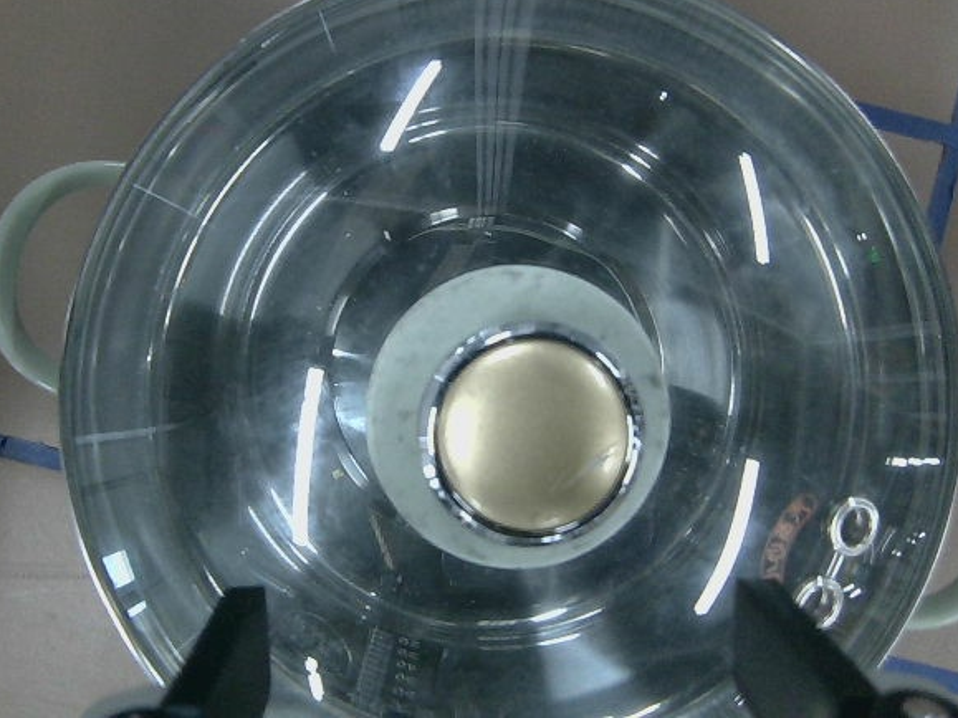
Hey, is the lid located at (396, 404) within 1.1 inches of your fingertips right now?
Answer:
no
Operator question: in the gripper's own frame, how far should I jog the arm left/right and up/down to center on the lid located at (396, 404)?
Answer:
left: 0.8 inches, up: 1.6 inches
